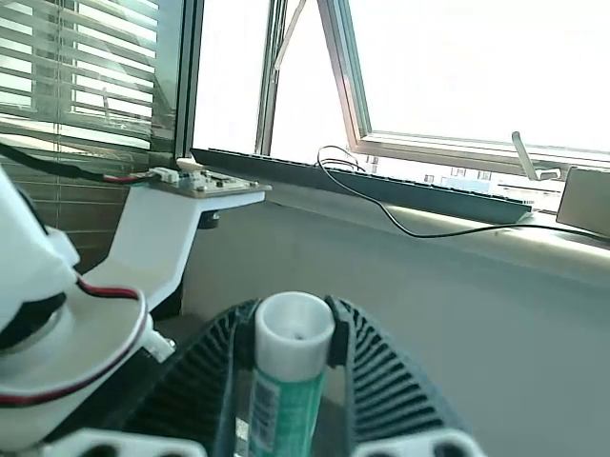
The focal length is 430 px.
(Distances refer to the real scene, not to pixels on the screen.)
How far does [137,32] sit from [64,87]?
5.50 inches

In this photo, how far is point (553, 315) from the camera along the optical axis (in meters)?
0.410

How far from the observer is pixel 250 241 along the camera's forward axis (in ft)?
2.092

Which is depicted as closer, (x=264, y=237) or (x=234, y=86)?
(x=264, y=237)

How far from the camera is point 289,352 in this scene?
0.109 m

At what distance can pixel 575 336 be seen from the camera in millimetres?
401

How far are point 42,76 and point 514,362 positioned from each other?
0.673m

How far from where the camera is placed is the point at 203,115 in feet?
2.450

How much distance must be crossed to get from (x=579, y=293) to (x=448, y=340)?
0.449 feet

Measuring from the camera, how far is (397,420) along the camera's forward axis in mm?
82

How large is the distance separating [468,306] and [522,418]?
4.73 inches

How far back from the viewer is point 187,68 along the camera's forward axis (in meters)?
0.701

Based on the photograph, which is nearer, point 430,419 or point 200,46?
point 430,419

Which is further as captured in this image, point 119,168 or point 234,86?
point 234,86

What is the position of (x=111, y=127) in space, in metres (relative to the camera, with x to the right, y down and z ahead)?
(-0.312, -0.155, 0.657)

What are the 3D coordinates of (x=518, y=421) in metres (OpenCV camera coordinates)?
(0.204, 0.194, 0.434)

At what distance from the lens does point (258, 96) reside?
822 mm

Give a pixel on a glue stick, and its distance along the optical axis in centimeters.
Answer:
[287, 370], 11.1 centimeters
